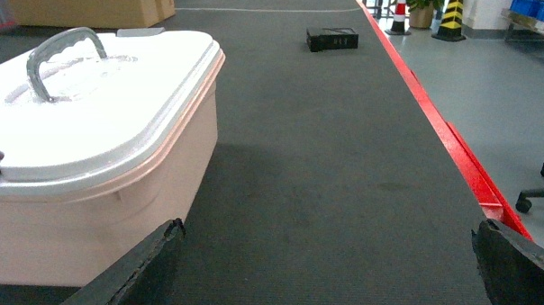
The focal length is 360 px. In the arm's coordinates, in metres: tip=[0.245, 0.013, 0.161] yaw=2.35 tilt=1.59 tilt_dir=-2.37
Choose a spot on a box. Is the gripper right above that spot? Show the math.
Box: pixel (100, 194)
Spot straight below the gripper: below the image
Offset right in the image ≈ -0.138 m
Offset up in the image ≈ 0.114 m
Image right, in the arm's axes = (cos(yaw), sin(yaw)) = (cos(2.35), sin(2.35)) = (-0.703, 0.711)
Image up, in the arm's axes = (-sin(yaw), cos(yaw)) = (-0.711, -0.703)
Move = offset right × image right + offset up × image up = -0.138 × (-0.703, 0.711) + 0.114 × (-0.711, -0.703) = (0.016, -0.178) m
New position = tip + move = (0.245, 0.013) + (0.016, -0.178) = (0.261, -0.165) m
Distance to move = √(0.016² + (-0.178)²) = 0.179 m
Lined up (within 0.02 m)? 0.179 ≥ 0.02, so no
